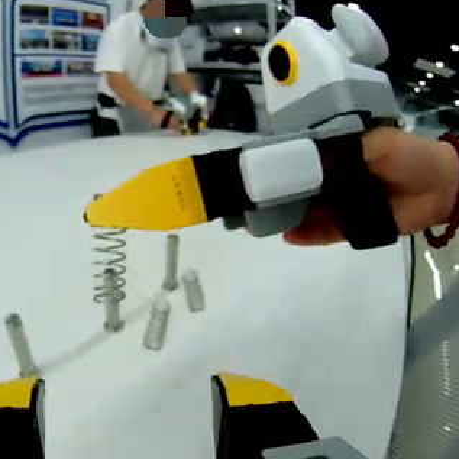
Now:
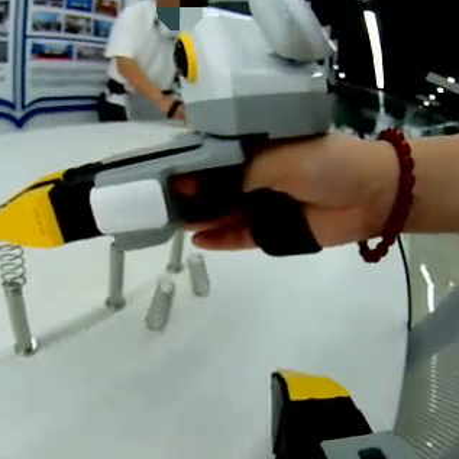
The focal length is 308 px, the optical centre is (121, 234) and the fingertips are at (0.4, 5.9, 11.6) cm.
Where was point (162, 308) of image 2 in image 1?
[159, 327]
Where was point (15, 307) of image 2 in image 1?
[17, 338]
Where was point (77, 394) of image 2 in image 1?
[80, 415]
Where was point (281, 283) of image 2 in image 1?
[276, 292]
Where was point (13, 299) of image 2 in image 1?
[15, 330]
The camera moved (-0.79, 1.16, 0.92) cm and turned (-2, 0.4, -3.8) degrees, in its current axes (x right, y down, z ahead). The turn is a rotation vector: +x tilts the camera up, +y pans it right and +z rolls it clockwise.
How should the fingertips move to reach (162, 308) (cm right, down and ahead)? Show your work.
In image 1: (159, 327)
Lens distortion: small
Without the rotation = (159, 327) rotated by (2, -0.4, 3.8) degrees = (151, 318)
Disparity in x = 151 - 162 = -11 px
Pixels from centre = 151 - 121 = 30 px
Depth = (focal length * move right - pixels from centre * move ahead) / disparity = (308 * (-0.79) - 30 * 0.92) / (-11) = (-243.32 - 27.6) / (-11) = -270.92 / (-11) = 24.6 cm
Right of the camera: about 3.4 cm
Down from the camera: about 6.0 cm
Offset = (right, down, depth) - fingertips = (3.4, 6.0, 24.6) - (0.4, 5.9, 11.6) = (3.0, 0.1, 13.0) cm
Between the fingers? no
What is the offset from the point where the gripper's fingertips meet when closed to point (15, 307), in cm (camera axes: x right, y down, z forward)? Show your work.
In image 1: (17, 338)
Lens distortion: too large to triangulate
Estimated depth: about 17.8 cm
Right of the camera: about -6.6 cm
Down from the camera: about 4.5 cm
Offset = (right, down, depth) - fingertips = (-6.6, 4.5, 17.8) - (0.4, 5.9, 11.6) = (-7.0, -1.4, 6.2) cm
Between the fingers? no
